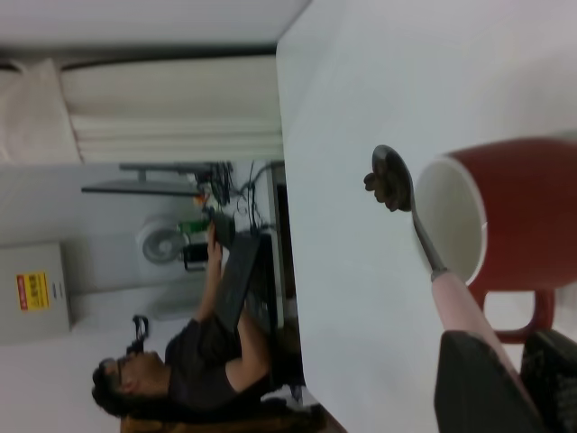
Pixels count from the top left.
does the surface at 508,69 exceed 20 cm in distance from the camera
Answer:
Yep
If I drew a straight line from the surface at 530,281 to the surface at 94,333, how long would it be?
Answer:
277.5 cm
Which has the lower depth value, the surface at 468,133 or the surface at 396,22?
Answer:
The surface at 468,133
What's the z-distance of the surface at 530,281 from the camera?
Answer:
29.8 cm
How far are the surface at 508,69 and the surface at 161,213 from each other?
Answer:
255.2 cm
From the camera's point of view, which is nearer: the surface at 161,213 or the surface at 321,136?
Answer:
The surface at 321,136
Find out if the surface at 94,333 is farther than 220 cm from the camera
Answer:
Yep
